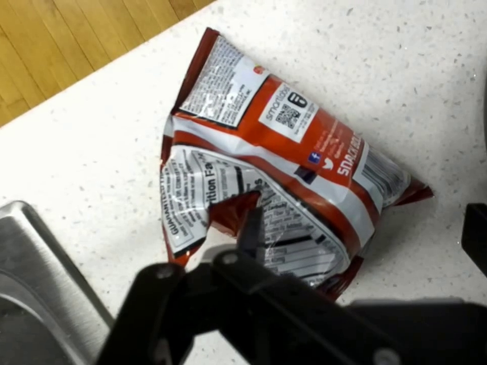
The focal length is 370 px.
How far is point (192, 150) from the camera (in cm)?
17.1
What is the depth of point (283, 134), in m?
0.183
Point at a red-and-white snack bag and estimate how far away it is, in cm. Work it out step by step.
Location: (261, 151)
Endpoints: (166, 125), (359, 266)
Size in pixels = √((359 − 166)² + (266 − 125)²) = 239 px
Actual size ≈ 12.3 cm
Depth = focal length × actual size / size in pixels = 370 × 12.3 / 239 = 19.0 cm
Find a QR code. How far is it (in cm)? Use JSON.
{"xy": [287, 117], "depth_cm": 18.5}
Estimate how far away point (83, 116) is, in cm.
22.5
